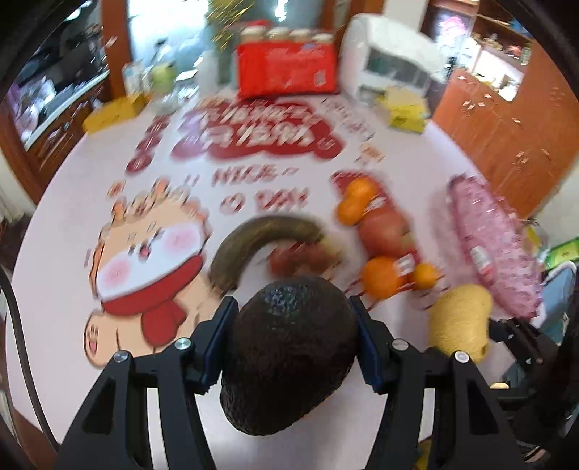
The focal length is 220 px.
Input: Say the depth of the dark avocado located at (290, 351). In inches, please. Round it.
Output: 3 in
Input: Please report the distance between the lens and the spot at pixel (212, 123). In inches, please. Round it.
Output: 15 in
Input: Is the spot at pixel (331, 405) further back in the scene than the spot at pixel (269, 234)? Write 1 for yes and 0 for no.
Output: 0
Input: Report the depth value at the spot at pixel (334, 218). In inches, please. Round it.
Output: 11 in
